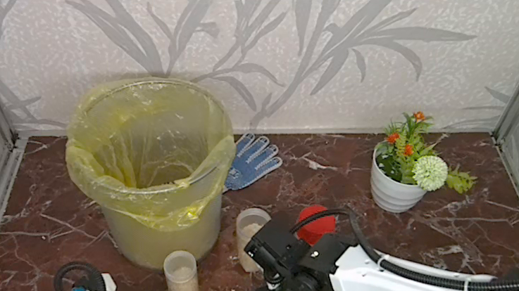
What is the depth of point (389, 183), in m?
1.001
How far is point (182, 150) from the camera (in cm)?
103.0
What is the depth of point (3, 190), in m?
1.161
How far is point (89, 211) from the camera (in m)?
1.098
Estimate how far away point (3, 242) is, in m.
1.048
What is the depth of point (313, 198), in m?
1.115
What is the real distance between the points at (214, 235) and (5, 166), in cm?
56.1
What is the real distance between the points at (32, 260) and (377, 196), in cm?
70.4
